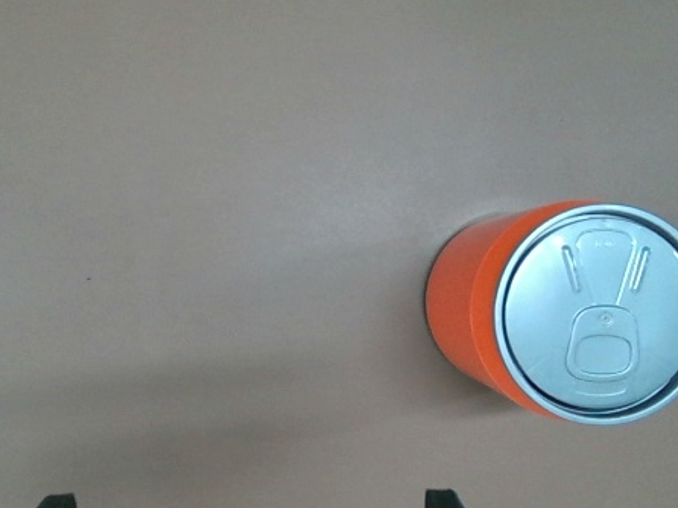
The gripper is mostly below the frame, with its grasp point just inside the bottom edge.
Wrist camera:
Q1. Do we move right or left to line up with the orange can at (576, 304)?
A1. right

Q2. How far ahead along the tool axis is the orange can at (576, 304) from the TCP?
A2. 27.4 cm

